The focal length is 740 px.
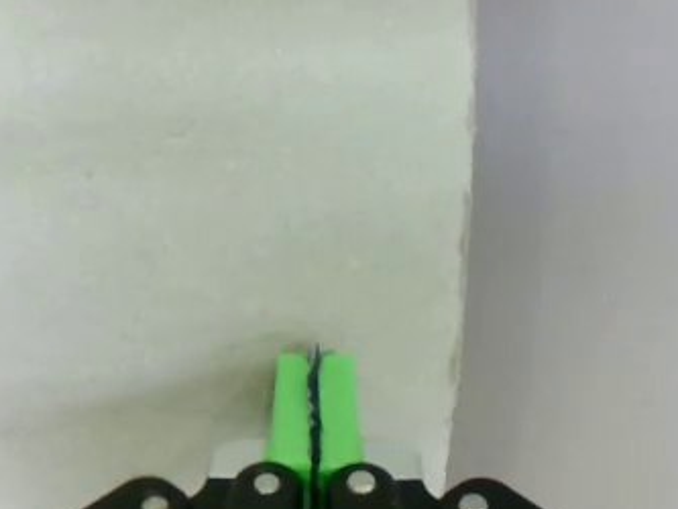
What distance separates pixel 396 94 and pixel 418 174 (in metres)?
0.015

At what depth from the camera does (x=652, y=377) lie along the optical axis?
0.814 ft

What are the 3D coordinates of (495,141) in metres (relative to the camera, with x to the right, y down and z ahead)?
(0.049, -0.034, 0.219)

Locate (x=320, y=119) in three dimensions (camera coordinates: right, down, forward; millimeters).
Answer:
(-3, -24, 127)

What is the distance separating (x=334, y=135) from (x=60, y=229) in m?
0.052

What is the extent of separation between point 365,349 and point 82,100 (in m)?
0.072

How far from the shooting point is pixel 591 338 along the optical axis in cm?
24.1

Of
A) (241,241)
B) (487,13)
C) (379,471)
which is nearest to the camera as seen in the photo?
(379,471)

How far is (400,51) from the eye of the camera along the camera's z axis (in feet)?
0.413

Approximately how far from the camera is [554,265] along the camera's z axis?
0.233 metres

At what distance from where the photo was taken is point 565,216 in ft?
0.747

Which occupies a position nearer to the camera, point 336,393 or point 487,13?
point 336,393

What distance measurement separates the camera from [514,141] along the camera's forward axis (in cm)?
22.0

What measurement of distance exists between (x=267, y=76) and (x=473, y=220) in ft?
0.390

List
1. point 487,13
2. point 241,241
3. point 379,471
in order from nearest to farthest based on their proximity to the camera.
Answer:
1. point 379,471
2. point 241,241
3. point 487,13

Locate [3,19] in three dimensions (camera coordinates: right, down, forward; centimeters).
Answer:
(-5.7, -4.0, 11.0)

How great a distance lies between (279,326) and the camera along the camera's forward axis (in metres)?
0.138

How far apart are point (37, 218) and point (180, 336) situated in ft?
0.113

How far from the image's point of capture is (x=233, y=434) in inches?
5.51

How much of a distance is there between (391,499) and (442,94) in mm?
72

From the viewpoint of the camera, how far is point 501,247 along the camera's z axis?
0.753 feet

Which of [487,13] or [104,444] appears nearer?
[104,444]

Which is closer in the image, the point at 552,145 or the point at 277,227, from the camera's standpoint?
the point at 277,227
